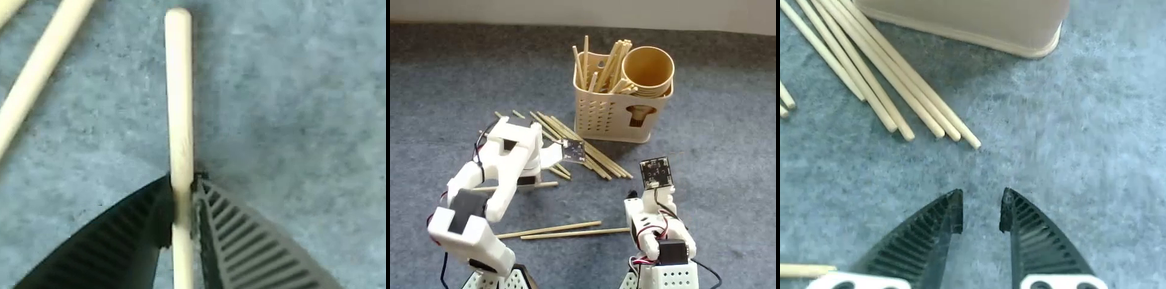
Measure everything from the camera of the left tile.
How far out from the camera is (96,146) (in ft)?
0.378

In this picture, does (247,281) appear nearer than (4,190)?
Yes

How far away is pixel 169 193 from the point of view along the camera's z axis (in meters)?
0.118

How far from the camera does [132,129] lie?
0.373 feet

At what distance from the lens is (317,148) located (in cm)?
12.5

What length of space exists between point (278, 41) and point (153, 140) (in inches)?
1.59

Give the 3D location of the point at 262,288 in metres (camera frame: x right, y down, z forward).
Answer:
(0.013, 0.026, 0.085)

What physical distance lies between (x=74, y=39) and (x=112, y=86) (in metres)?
0.014

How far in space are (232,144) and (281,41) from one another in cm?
3.1

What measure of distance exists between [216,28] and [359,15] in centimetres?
3.4

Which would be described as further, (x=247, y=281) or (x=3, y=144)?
(x=3, y=144)

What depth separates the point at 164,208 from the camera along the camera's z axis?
116 millimetres

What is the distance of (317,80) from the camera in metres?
0.113

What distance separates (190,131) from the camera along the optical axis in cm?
11.5

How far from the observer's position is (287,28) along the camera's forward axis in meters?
0.104

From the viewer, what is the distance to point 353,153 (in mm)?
127

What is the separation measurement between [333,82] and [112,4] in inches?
2.29

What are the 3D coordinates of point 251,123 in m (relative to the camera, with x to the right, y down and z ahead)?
(0.015, -0.006, 0.117)

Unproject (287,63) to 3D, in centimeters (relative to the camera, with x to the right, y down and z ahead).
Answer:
(2.4, -2.0, 10.9)

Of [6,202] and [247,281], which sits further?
[6,202]

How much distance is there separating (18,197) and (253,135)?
6.4 centimetres
